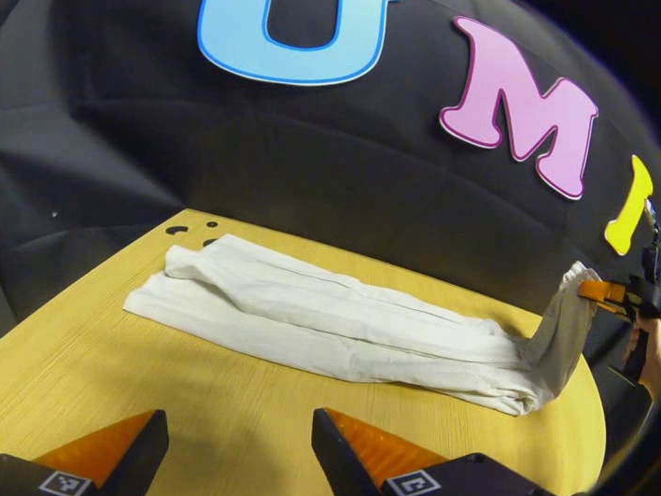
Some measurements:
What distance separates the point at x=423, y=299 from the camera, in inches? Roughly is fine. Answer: 22
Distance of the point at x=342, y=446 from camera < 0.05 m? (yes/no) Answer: no
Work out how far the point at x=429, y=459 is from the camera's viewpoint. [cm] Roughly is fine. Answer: 9
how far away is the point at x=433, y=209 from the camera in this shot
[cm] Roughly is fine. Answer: 54
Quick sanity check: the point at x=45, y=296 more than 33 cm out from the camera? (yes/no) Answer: yes
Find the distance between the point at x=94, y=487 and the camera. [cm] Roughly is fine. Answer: 4
